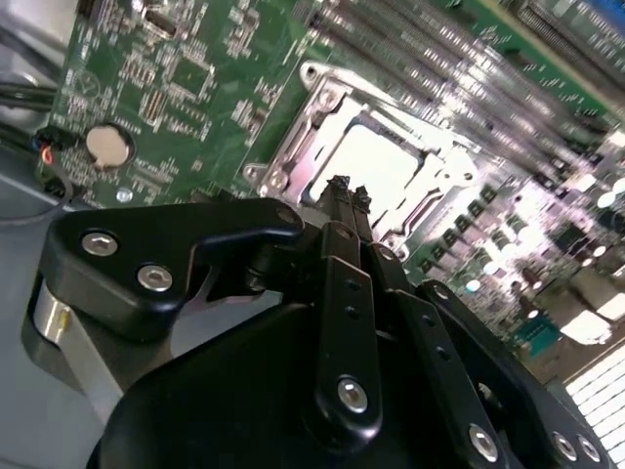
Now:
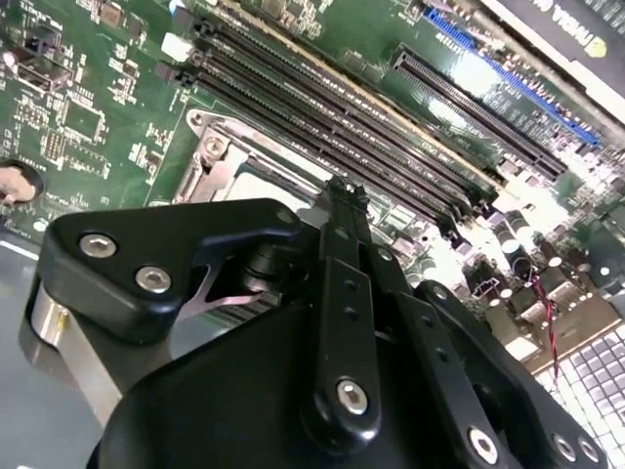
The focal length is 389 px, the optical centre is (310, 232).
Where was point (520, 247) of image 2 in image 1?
[610, 205]
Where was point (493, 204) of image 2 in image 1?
[597, 152]
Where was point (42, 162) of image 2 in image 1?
[138, 124]
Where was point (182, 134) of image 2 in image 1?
[291, 89]
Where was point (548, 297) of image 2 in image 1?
out of view
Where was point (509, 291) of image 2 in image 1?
[603, 249]
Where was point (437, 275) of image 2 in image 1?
[529, 236]
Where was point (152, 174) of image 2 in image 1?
[253, 134]
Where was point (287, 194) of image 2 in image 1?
[396, 149]
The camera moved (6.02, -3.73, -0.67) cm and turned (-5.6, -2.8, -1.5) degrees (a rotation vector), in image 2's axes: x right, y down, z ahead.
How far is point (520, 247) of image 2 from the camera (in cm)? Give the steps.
Same point in image 1: (610, 205)
Lens distortion: small
Corrected for the turn = (610, 205) rotated by (5.6, 2.8, 1.5) degrees = (646, 173)
Disparity in x = 646 - 520 = 126 px
Pixels from centre = 646 - 310 = 336 px
Depth = (focal length * move right - pixels from centre * move ahead) / disparity = (389 * 6.02 - 336 * (-0.67)) / 126 = (2341.78 - (-225.12)) / 126 = 2566.9 / 126 = 20.4 cm
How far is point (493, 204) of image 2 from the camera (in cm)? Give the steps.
Same point in image 1: (597, 152)
Lens distortion: small
Corrected for the turn = (597, 152) rotated by (5.6, 2.8, 1.5) degrees = (638, 116)
Disparity in x = 638 - 493 = 145 px
Pixels from centre = 638 - 310 = 328 px
Depth = (focal length * move right - pixels from centre * move ahead) / disparity = (389 * 6.02 - 328 * (-0.67)) / 145 = (2341.78 - (-219.76)) / 145 = 2561.54 / 145 = 17.7 cm
